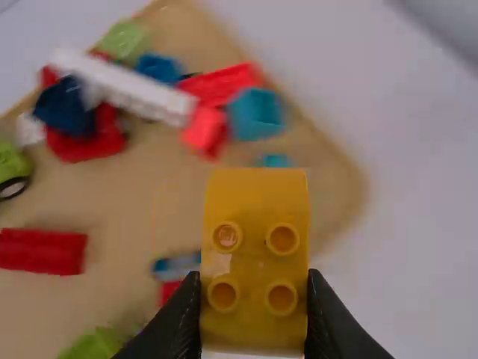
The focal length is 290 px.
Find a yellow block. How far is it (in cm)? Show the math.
Pixel: (255, 255)
Endpoints: (201, 258), (309, 261)
Size in pixels = sqrt((309 - 201)^2 + (261 - 258)^2) = 108 px
Physical size ≈ 3.2 cm
Depth = focal length * physical size / size in pixels = 290 * 3.2 / 108 = 8.6 cm
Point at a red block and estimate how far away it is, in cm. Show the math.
Pixel: (44, 252)
Endpoints: (40, 273), (44, 230)
Size in pixels = sqrt((44 - 40)^2 + (273 - 230)^2) = 43 px
Physical size ≈ 3.2 cm
Depth = focal length * physical size / size in pixels = 290 * 3.2 / 43 = 21.6 cm
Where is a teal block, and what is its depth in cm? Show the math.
Pixel: (255, 114)
Endpoints: (227, 119), (280, 108)
Size in pixels = sqrt((280 - 227)^2 + (119 - 108)^2) = 54 px
Physical size ≈ 4.5 cm
Depth = focal length * physical size / size in pixels = 290 * 4.5 / 54 = 24.2 cm
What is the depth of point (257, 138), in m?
0.241
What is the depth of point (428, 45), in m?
0.245
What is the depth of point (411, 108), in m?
0.235
